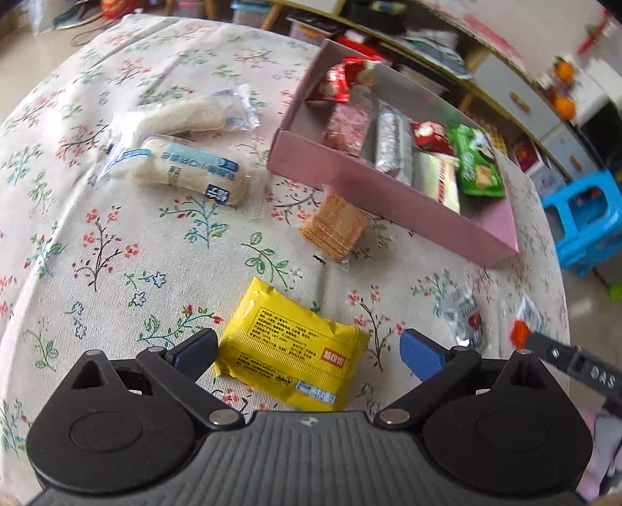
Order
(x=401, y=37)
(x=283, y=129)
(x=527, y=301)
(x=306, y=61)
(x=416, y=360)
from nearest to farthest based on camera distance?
(x=416, y=360), (x=283, y=129), (x=527, y=301), (x=306, y=61), (x=401, y=37)

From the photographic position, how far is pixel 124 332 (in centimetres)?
14.3

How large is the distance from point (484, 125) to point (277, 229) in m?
1.336

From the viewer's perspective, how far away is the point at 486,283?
25.6cm

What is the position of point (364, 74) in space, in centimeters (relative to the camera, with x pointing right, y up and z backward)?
(5.6, 19.1, -24.2)

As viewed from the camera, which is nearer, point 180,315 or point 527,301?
point 180,315

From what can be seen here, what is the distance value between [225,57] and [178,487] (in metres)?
0.362

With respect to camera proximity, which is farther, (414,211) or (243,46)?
(243,46)

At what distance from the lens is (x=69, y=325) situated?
0.131 m

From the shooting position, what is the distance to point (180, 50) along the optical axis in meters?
0.244

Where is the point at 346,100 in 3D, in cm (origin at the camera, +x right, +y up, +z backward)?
(3.4, 14.9, -23.3)

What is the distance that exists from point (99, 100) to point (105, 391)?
0.909 ft

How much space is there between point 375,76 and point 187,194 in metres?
0.263

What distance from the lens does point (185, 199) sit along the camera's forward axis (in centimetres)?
18.5

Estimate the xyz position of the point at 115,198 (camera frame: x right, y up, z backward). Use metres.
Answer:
(-0.137, 0.047, -0.169)

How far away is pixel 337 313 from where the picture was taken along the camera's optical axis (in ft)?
0.632

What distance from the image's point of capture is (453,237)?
234 millimetres

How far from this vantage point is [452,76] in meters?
0.785

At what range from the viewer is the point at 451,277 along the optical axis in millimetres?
241

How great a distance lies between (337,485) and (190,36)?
427 mm

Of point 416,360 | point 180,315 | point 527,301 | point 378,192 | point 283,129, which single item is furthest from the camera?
point 527,301

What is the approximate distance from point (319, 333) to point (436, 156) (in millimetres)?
227

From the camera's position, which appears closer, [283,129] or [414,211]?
[283,129]
